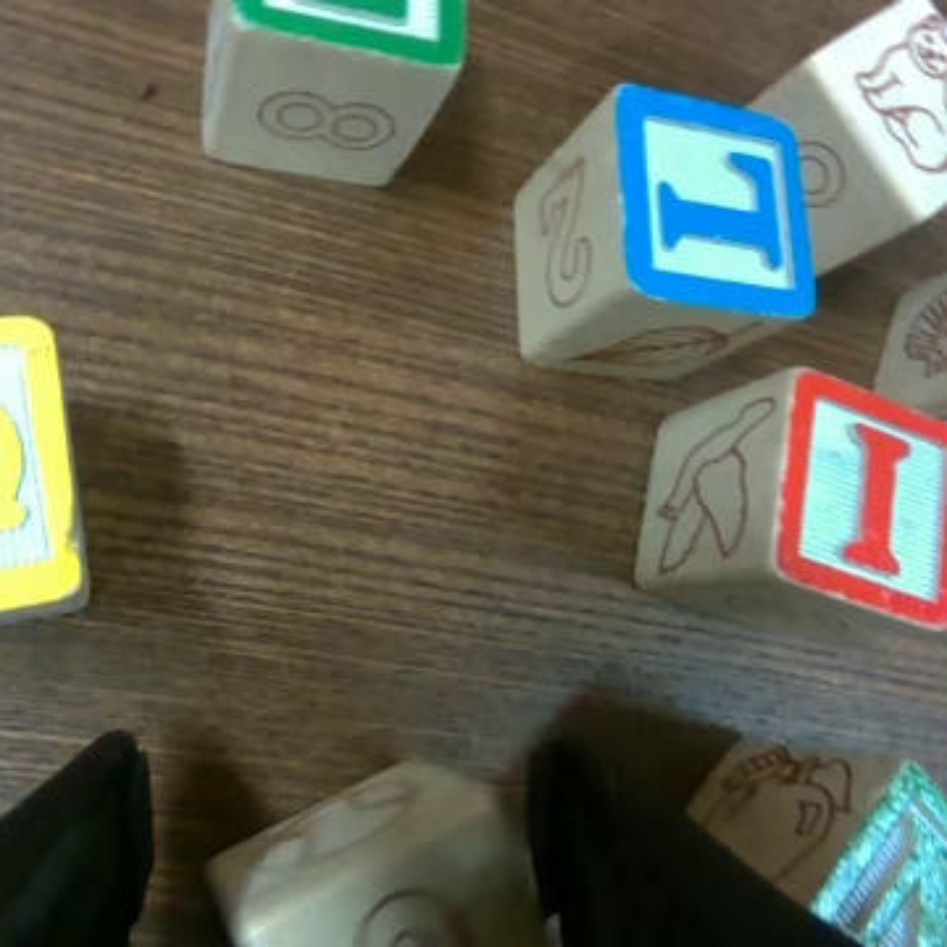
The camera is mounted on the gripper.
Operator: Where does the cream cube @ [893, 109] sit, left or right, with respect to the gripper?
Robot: I'd say right.
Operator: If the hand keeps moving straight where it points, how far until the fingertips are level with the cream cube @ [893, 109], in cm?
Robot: Roughly 6.8 centimetres ahead of the tips.
